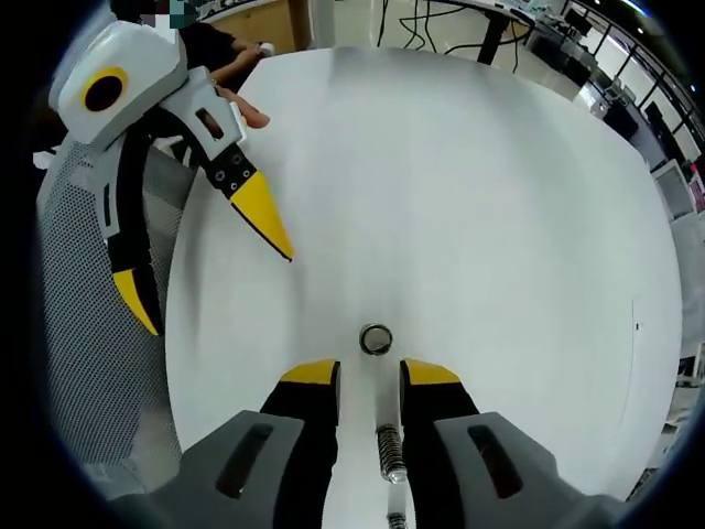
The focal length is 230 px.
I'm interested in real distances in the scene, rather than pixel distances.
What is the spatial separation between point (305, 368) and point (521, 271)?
0.583 ft

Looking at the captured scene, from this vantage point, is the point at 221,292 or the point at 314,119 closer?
the point at 221,292

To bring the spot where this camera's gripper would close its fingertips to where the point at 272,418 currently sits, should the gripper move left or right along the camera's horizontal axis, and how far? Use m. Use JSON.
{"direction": "left", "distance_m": 0.033}

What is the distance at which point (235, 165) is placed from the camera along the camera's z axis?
102 mm

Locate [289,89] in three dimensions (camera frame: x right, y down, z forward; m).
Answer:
(-0.093, -0.220, 0.233)

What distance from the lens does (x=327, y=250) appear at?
0.169 meters

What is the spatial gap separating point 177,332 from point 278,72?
0.364 meters

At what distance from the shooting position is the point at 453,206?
179 mm

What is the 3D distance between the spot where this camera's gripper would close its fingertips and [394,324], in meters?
0.038

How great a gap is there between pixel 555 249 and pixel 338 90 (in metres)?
0.296

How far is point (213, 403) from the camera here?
13.2 centimetres

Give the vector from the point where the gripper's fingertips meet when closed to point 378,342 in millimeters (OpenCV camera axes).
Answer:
(7, -7, 24)

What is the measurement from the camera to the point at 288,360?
14.6cm

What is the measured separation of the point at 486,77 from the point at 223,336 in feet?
1.605

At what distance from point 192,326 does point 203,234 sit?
0.082 meters

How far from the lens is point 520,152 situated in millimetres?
203

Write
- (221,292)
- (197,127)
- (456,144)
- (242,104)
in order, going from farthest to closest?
(456,144)
(221,292)
(242,104)
(197,127)

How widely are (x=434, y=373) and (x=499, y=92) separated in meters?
0.391

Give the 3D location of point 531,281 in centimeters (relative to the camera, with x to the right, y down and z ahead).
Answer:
(14.5, 1.8, 16.1)

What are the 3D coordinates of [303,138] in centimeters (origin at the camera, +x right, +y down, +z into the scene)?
(-5.7, -11.9, 20.2)

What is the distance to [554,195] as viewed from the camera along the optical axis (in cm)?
18.8

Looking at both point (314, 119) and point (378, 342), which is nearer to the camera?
point (378, 342)

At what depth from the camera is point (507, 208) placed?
0.180 metres

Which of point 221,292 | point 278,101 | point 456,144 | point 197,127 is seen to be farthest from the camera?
point 278,101

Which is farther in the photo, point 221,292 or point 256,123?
point 221,292

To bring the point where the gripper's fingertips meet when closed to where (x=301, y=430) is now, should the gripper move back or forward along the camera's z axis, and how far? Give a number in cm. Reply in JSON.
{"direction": "back", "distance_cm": 7.1}

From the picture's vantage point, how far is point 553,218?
7.04 inches
